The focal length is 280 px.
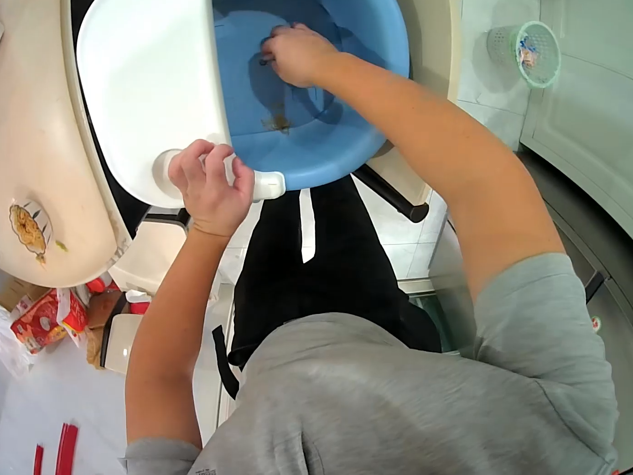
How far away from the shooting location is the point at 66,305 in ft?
2.913

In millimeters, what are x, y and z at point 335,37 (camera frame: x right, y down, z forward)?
(31, -330, 378)

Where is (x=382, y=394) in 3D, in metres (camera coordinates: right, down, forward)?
(0.052, 0.123, 0.190)

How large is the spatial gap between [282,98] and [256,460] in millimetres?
501

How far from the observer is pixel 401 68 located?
11.40 inches

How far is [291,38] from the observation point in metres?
0.297

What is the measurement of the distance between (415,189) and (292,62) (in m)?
0.250

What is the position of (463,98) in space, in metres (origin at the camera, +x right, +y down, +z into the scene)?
(0.620, -0.575, 0.954)

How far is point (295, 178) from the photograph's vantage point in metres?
0.384

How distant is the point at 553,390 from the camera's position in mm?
104

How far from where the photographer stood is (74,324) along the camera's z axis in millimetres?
946

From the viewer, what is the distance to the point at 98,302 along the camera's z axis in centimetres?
116.0

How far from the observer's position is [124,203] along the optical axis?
41.7cm

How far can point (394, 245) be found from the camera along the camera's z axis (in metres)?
1.481

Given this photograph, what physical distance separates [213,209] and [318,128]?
0.789ft
